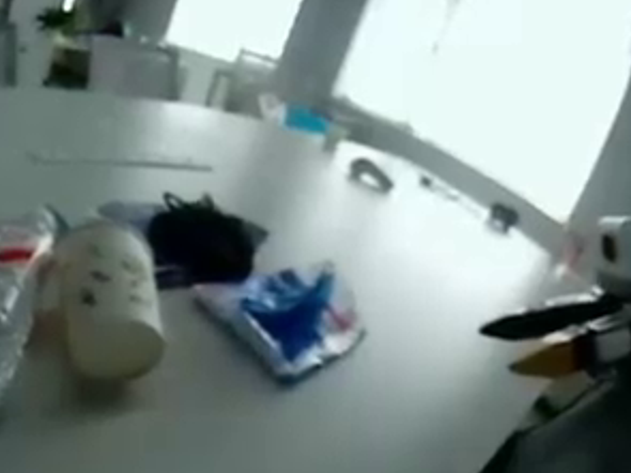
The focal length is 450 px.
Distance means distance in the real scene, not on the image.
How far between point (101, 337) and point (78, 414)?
4.5 cm

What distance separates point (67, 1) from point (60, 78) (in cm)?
170.3

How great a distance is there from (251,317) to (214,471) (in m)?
0.12

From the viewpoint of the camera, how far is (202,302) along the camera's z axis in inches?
13.77

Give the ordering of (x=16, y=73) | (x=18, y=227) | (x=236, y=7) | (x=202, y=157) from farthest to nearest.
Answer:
(x=236, y=7)
(x=16, y=73)
(x=202, y=157)
(x=18, y=227)

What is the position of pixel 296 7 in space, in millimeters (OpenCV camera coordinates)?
(-64, -1834, 3308)

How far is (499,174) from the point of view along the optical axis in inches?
96.89

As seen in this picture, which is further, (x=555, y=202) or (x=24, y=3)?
(x=24, y=3)

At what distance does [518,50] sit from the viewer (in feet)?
7.71

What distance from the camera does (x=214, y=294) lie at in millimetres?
347

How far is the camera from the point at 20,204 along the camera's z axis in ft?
1.27

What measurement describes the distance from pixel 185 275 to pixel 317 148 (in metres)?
1.06

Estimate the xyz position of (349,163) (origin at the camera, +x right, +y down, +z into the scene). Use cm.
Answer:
(9.9, -20.3, 125.6)

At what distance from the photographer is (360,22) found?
2978 millimetres

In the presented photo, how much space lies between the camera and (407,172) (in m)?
1.81

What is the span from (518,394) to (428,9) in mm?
2832

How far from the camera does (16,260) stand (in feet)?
0.71

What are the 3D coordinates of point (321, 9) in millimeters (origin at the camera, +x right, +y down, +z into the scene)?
(126, -1728, 3160)

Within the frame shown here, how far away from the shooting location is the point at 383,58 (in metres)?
2.90

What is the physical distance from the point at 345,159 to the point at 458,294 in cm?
82.3

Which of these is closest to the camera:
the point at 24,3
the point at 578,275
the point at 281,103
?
the point at 578,275

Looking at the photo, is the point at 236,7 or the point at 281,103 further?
the point at 236,7

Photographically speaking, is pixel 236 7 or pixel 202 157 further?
pixel 236 7
